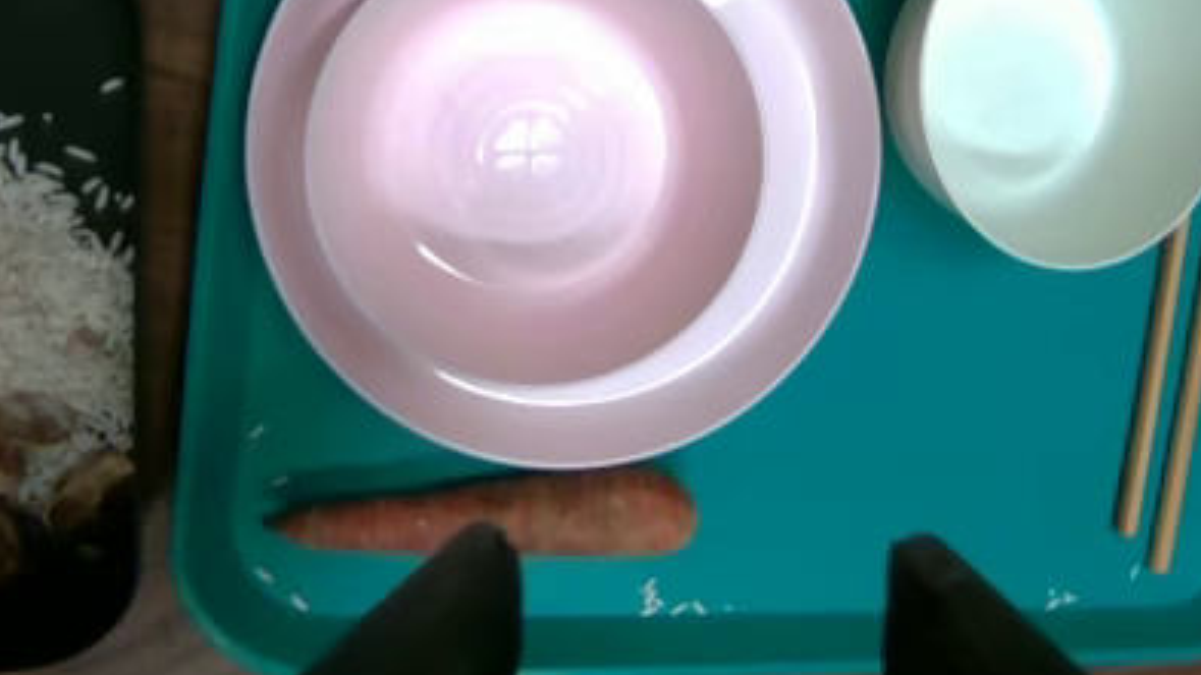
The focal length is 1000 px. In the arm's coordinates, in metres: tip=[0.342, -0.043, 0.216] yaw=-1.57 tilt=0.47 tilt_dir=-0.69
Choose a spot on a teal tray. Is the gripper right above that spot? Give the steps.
Teal tray: at (942, 423)
Going straight down, the gripper lands at: (485, 265)
Error right in the image ≈ 0.163 m
Error up in the image ≈ -0.065 m
Image right, in the arm's axes = (cos(yaw), sin(yaw)) = (cos(-1.57), sin(-1.57)) = (0.001, -1.000)
Image up, in the arm's axes = (-sin(yaw), cos(yaw)) = (1.000, 0.001)
Move = error right * image right + error up * image up = 0.163 * (0.001, -1.000) + (-0.065) * (1.000, 0.001) = (-0.065, -0.163) m
New position = tip + move = (0.342, -0.043) + (-0.065, -0.163) = (0.277, -0.206) m
Distance to move = sqrt((-0.065)^2 + (-0.163)^2) = 0.175 m
Lined up (within 0.02 m)? 0.175 >= 0.02, so no
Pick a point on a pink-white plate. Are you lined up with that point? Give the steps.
Pink-white plate: at (563, 102)
Going straight down, the gripper lands at: (485, 265)
Error right in the image ≈ 0.024 m
Error up in the image ≈ 0.049 m
Image right, in the arm's axes = (cos(yaw), sin(yaw)) = (cos(-1.57), sin(-1.57)) = (0.001, -1.000)
Image up, in the arm's axes = (-sin(yaw), cos(yaw)) = (1.000, 0.001)
Move = error right * image right + error up * image up = 0.024 * (0.001, -1.000) + 0.049 * (1.000, 0.001) = (0.049, -0.024) m
New position = tip + move = (0.342, -0.043) + (0.049, -0.024) = (0.391, -0.067) m
Distance to move = sqrt(0.049^2 + (-0.024)^2) = 0.055 m
Lined up (within 0.02 m)? 0.055 >= 0.02, so no
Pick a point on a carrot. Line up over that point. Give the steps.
Carrot: at (618, 511)
Going straight down, the gripper lands at: (485, 265)
Error right in the image ≈ 0.037 m
Error up in the image ≈ -0.074 m
Image right, in the arm's axes = (cos(yaw), sin(yaw)) = (cos(-1.57), sin(-1.57)) = (0.001, -1.000)
Image up, in the arm's axes = (-sin(yaw), cos(yaw)) = (1.000, 0.001)
Move = error right * image right + error up * image up = 0.037 * (0.001, -1.000) + (-0.074) * (1.000, 0.001) = (-0.074, -0.037) m
New position = tip + move = (0.342, -0.043) + (-0.074, -0.037) = (0.268, -0.080) m
Distance to move = sqrt((-0.074)^2 + (-0.037)^2) = 0.083 m
Lined up to begin with (within 0.02 m)? 0.083 >= 0.02, so no
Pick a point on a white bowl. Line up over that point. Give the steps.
White bowl: at (1065, 32)
Going straight down, the gripper lands at: (485, 265)
Error right in the image ≈ 0.203 m
Error up in the image ≈ 0.077 m
Image right, in the arm's axes = (cos(yaw), sin(yaw)) = (cos(-1.57), sin(-1.57)) = (0.001, -1.000)
Image up, in the arm's axes = (-sin(yaw), cos(yaw)) = (1.000, 0.001)
Move = error right * image right + error up * image up = 0.203 * (0.001, -1.000) + 0.077 * (1.000, 0.001) = (0.077, -0.203) m
New position = tip + move = (0.342, -0.043) + (0.077, -0.203) = (0.419, -0.246) m
Distance to move = sqrt(0.077^2 + (-0.203)^2) = 0.217 m
Lined up to begin with (within 0.02 m)? 0.217 >= 0.02, so no
